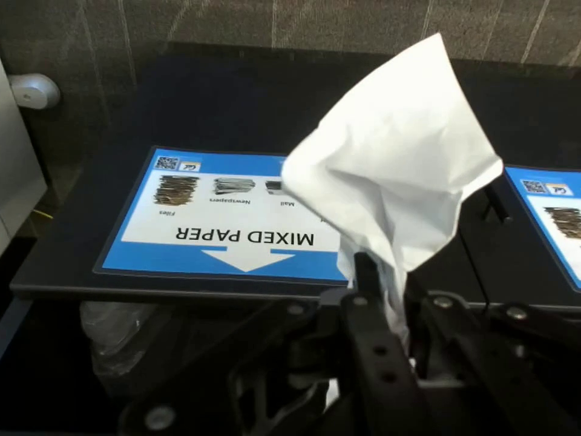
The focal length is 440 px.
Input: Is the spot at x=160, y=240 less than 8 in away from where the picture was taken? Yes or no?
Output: no
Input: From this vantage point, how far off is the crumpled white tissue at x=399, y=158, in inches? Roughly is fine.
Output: 6 in
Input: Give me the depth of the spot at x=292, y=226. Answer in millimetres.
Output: 492 mm
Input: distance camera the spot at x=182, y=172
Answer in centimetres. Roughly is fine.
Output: 56 cm
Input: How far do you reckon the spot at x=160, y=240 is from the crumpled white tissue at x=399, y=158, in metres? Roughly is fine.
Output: 0.36 m
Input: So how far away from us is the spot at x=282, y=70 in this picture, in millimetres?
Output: 811 mm
